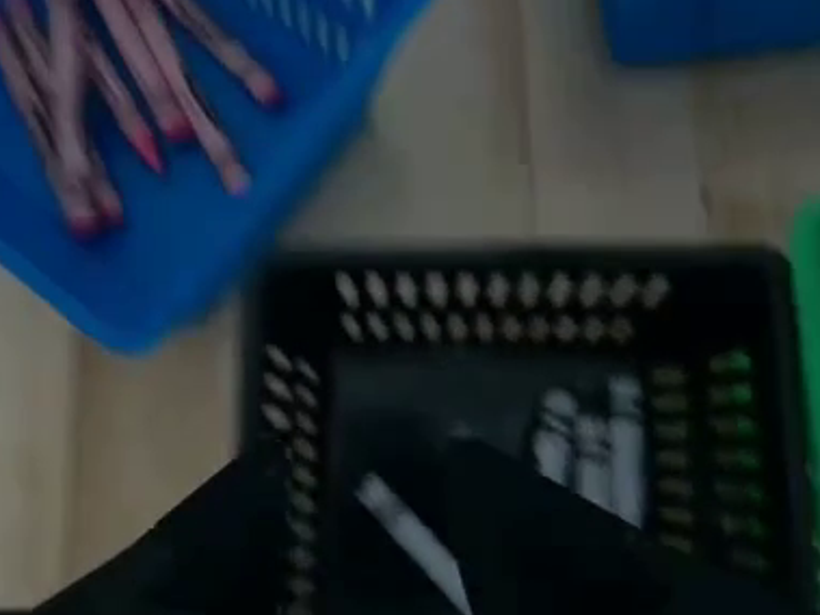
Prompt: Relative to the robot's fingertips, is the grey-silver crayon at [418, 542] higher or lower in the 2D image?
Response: The grey-silver crayon at [418, 542] is lower in the 2D image.

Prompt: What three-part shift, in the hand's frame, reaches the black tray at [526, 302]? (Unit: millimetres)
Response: Approximately 39 mm right, 11 mm up and 60 mm forward.

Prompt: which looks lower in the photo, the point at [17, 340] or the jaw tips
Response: The jaw tips are lower in the photo.

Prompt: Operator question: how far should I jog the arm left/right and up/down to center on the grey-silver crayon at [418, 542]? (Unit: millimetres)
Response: Move the gripper 17 mm right and 54 mm down.

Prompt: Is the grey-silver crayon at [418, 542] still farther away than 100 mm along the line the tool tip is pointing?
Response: no

